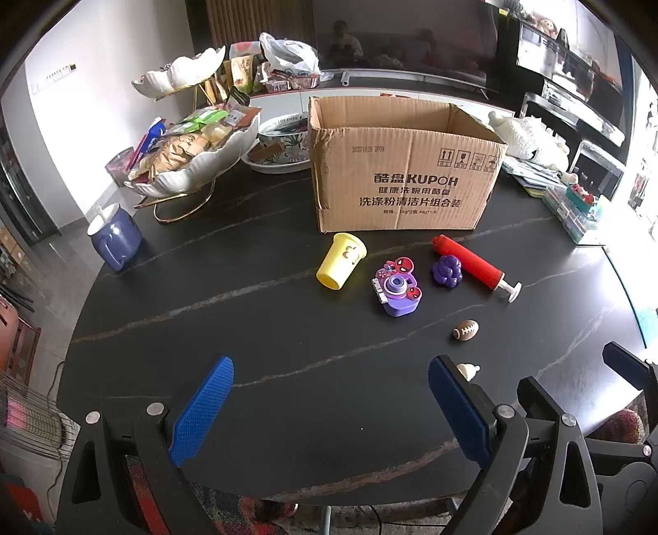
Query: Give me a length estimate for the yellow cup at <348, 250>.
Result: 0.064 m.
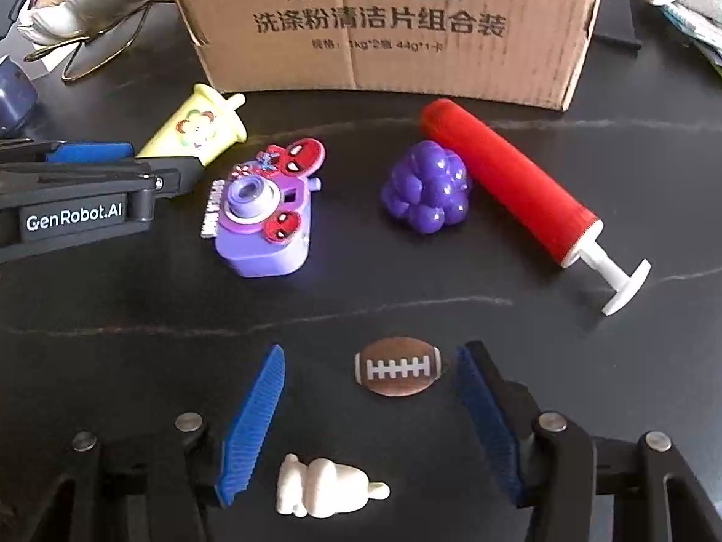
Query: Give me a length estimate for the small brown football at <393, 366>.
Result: 0.029 m.
